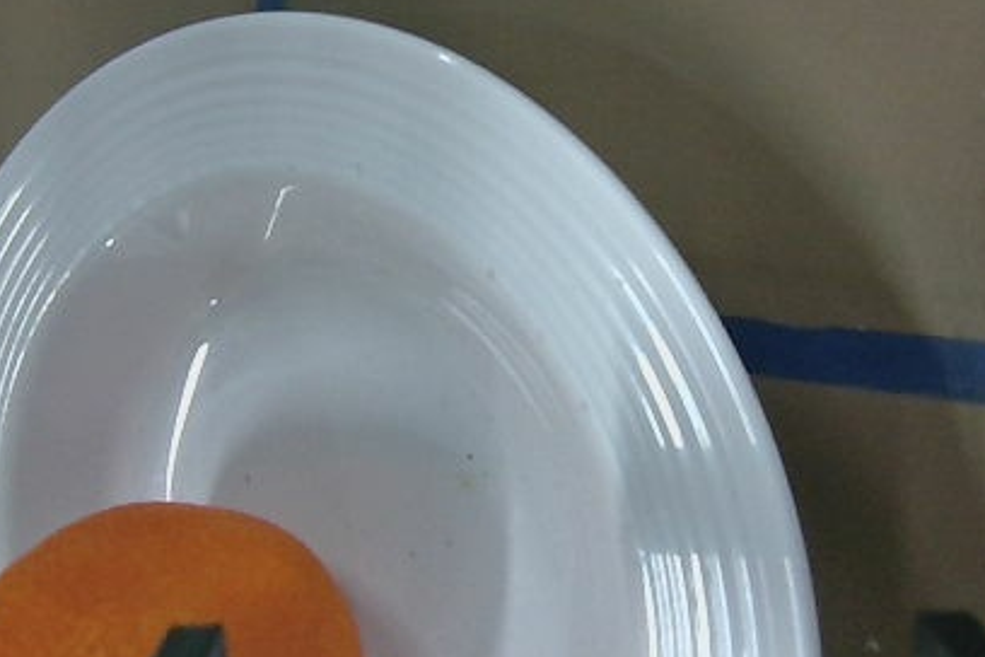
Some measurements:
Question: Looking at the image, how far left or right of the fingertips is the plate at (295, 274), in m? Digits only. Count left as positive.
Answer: 0.05

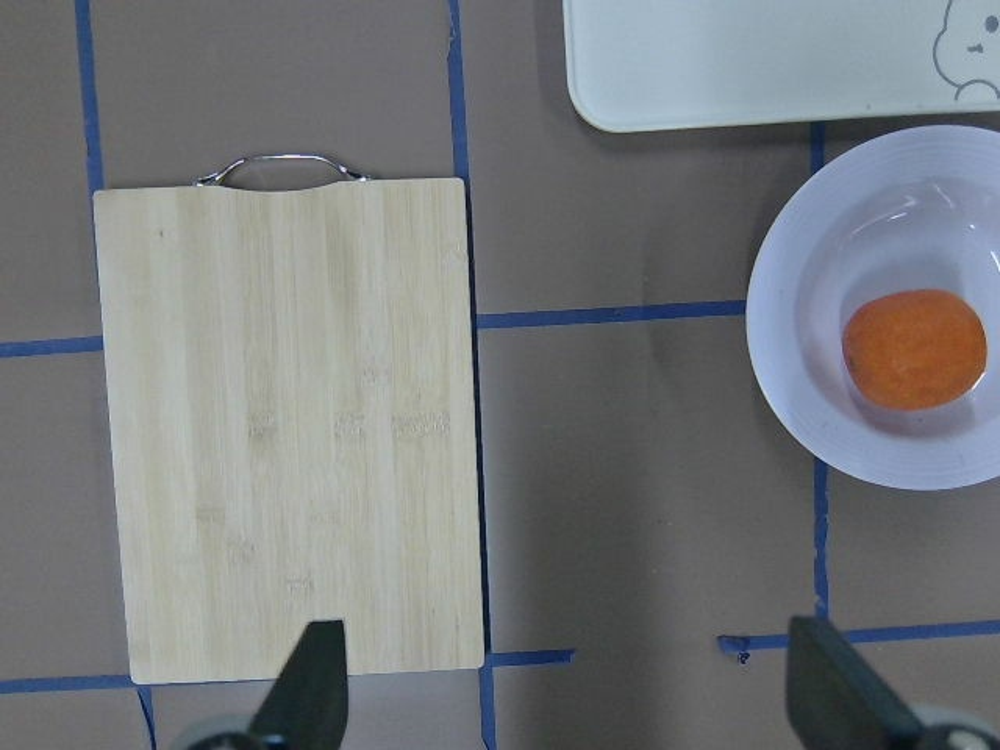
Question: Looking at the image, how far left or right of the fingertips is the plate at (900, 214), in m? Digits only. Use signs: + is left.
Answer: -0.24

